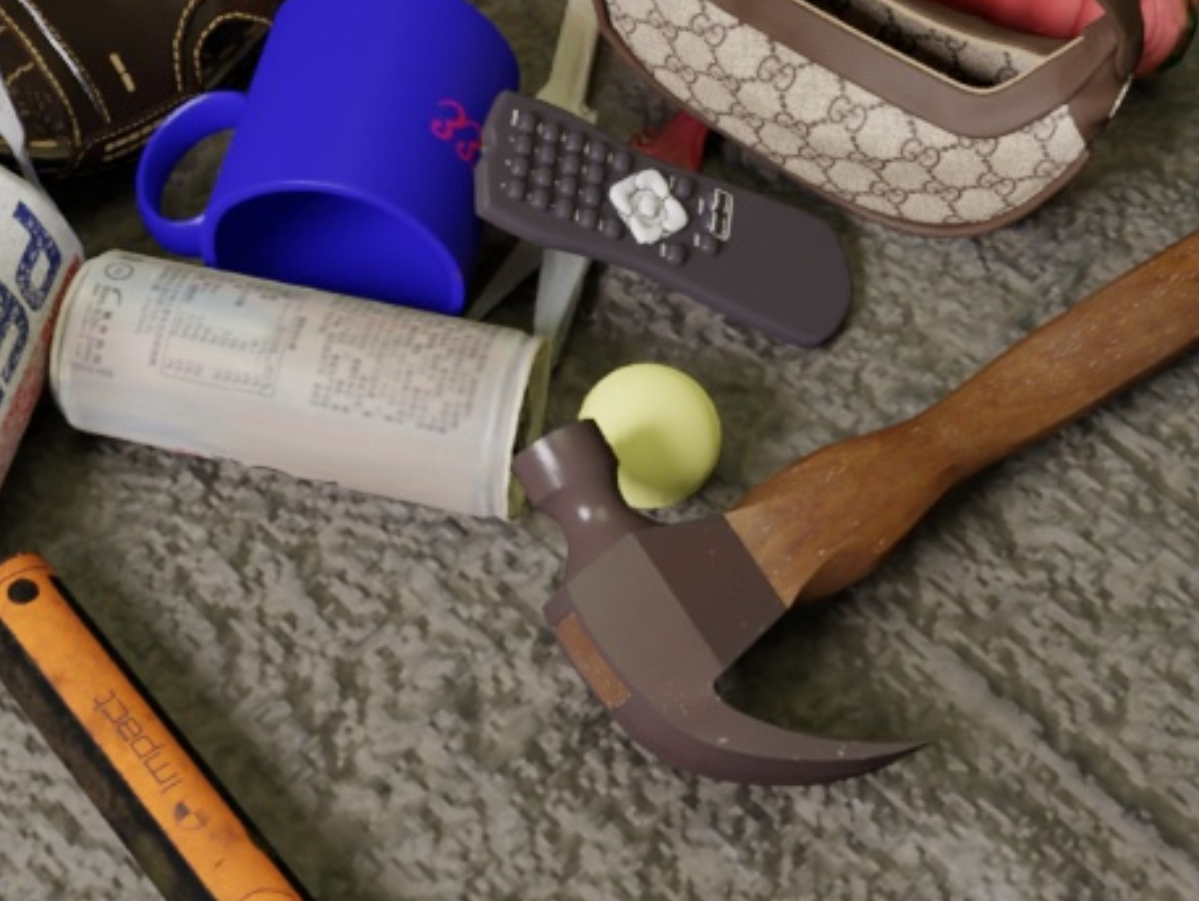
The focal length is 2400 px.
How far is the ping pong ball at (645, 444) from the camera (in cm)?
67.1
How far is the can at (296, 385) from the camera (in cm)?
68.3
